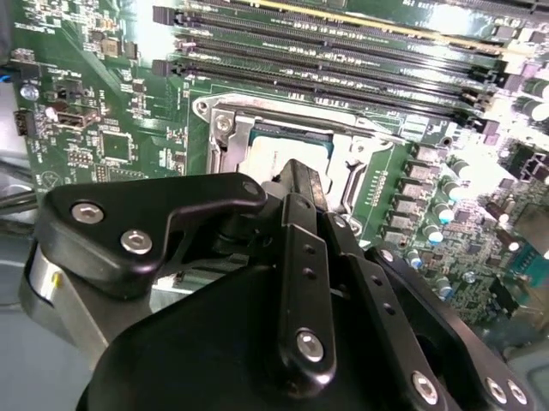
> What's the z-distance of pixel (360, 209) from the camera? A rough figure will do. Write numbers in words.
twenty centimetres
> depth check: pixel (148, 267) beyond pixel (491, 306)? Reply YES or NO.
NO
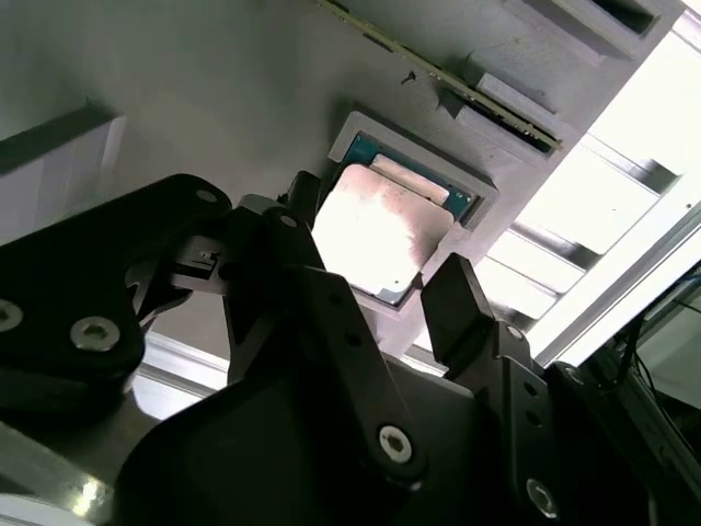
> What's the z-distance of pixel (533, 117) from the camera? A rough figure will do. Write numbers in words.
twelve centimetres
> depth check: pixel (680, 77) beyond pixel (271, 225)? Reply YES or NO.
YES
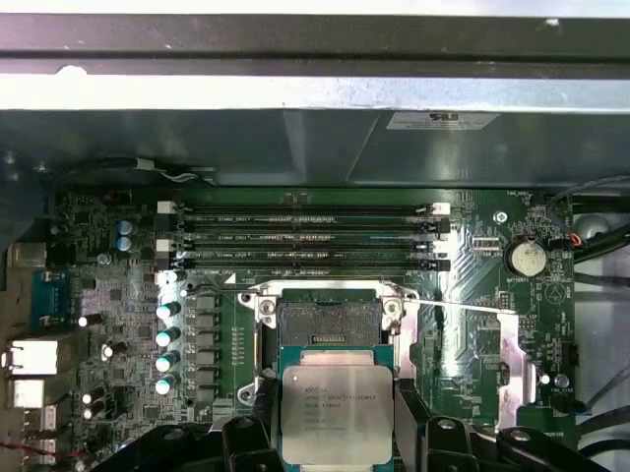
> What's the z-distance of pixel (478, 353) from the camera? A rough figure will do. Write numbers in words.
twenty-two centimetres
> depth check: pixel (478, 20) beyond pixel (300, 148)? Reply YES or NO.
NO
